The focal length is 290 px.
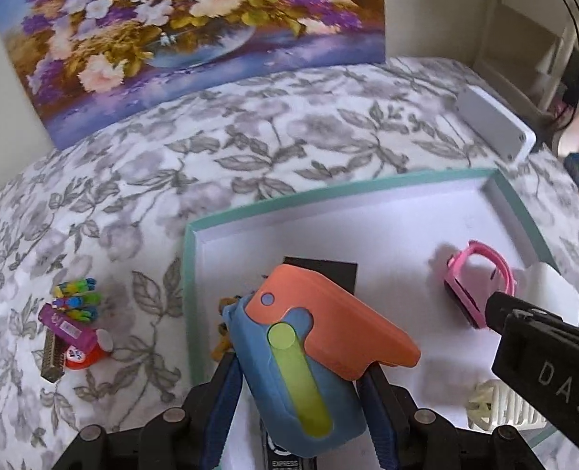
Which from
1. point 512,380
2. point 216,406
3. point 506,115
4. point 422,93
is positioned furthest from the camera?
point 422,93

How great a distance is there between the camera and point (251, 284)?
0.705 ft

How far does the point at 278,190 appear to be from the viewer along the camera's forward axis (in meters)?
0.26

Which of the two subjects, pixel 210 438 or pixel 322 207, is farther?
pixel 322 207

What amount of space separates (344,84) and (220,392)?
15.57 inches

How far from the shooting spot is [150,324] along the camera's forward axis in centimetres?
20.8

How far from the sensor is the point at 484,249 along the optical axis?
182 millimetres

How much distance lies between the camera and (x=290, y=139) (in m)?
0.30

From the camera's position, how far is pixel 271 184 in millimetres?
267

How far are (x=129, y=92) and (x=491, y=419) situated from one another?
55.3 cm

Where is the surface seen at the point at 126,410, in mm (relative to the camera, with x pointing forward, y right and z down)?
(170, -128, 129)

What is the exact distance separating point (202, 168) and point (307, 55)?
0.825ft

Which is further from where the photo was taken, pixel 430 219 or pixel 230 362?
pixel 430 219

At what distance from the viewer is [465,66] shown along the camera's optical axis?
414 mm

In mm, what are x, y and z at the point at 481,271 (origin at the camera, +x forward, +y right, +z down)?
(200, 156, 24)

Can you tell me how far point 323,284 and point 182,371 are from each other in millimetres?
143

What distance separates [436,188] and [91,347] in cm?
31.8

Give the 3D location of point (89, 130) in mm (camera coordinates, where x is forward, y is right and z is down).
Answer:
(393, -335, -193)

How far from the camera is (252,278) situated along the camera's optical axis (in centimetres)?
21.7

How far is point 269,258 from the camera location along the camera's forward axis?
225 millimetres

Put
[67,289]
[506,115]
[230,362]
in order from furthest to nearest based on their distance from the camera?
[506,115], [67,289], [230,362]

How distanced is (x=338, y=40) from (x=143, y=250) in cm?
39.1

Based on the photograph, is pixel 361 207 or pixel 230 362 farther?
pixel 361 207
